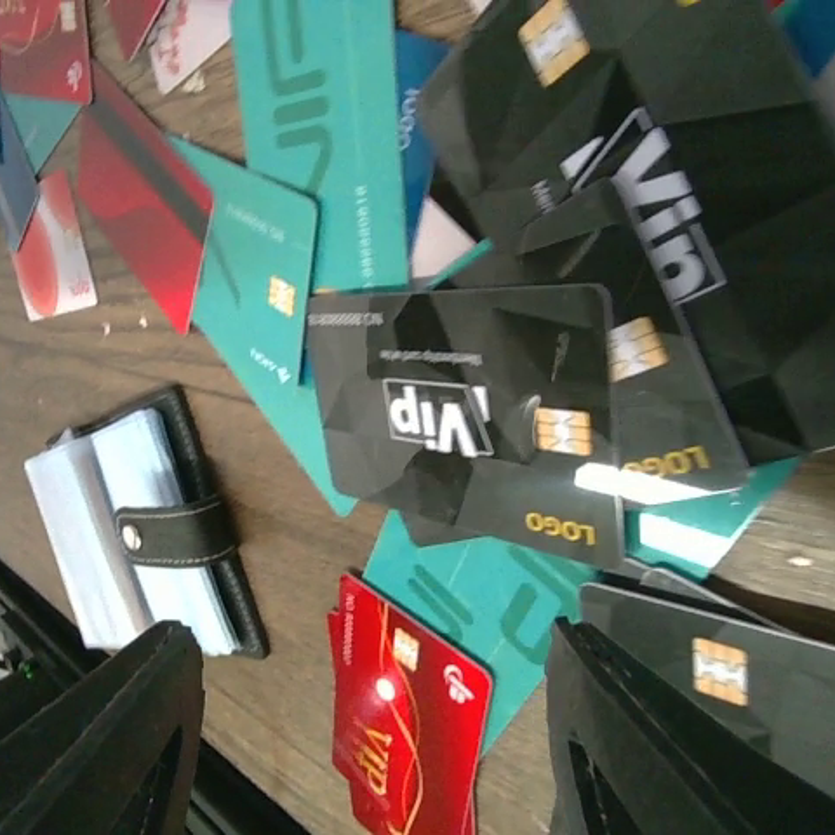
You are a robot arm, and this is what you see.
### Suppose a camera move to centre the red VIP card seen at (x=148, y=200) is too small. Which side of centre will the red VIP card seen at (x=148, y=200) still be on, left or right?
Left

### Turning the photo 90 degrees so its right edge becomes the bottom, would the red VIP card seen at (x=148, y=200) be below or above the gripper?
Above

